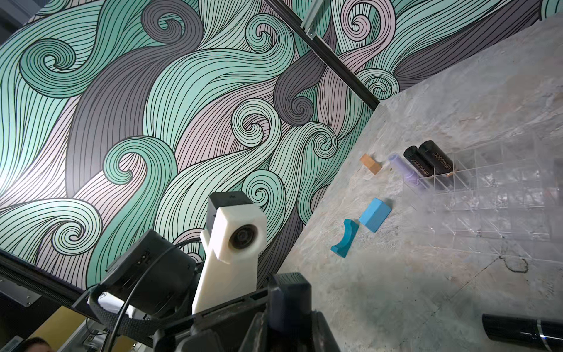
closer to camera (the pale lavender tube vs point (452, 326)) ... Point (452, 326).
